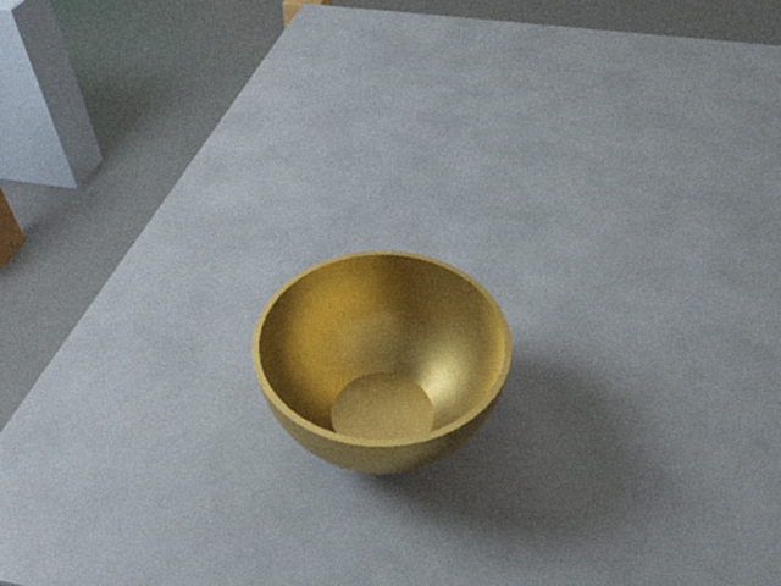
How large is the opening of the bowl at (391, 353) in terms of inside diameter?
around 16.2 cm
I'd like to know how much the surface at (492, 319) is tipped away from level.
around 84 deg
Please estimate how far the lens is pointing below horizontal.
around 45 deg
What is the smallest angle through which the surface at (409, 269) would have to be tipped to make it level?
around 85 deg
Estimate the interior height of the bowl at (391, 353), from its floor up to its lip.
around 8.6 cm
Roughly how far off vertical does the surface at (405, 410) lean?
around 90 deg
